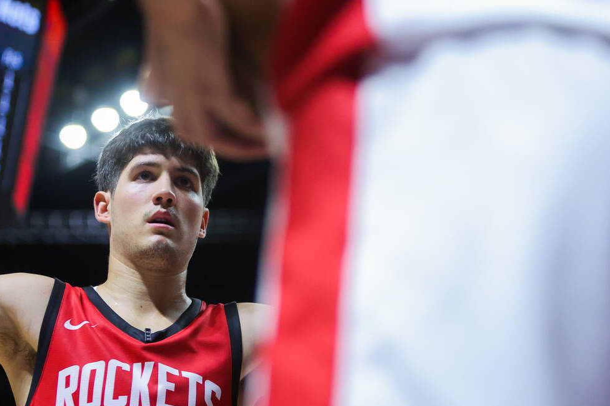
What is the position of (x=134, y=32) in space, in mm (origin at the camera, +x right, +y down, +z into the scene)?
(-1015, -1015, 4436)

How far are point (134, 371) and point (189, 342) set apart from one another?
0.19 meters

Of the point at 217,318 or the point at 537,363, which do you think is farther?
the point at 217,318

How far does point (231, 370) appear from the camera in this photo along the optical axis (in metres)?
1.85

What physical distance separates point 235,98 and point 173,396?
1236 millimetres

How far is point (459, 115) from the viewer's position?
1.49 feet

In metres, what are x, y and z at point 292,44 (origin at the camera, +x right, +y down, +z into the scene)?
(-0.01, -0.11, 0.53)

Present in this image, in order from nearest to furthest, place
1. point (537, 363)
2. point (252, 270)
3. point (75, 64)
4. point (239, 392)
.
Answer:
point (537, 363)
point (239, 392)
point (75, 64)
point (252, 270)

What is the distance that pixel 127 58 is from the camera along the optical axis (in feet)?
14.9

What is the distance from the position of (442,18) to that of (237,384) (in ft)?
4.96

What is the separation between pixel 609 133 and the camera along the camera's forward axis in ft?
1.48

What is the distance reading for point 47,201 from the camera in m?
5.90

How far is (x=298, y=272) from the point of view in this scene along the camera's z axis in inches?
18.9

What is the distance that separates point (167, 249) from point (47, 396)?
1.48 ft

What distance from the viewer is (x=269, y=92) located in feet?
1.92

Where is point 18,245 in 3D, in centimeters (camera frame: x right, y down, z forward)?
(-235, 35, 608)

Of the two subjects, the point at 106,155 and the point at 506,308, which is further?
the point at 106,155

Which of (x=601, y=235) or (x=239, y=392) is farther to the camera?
(x=239, y=392)

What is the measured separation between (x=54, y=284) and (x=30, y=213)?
4.26 m

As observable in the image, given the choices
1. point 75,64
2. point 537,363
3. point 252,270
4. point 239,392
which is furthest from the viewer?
point 252,270

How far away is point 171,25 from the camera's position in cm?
57

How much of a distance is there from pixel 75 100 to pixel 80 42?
465 millimetres

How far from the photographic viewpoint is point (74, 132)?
4.95 meters
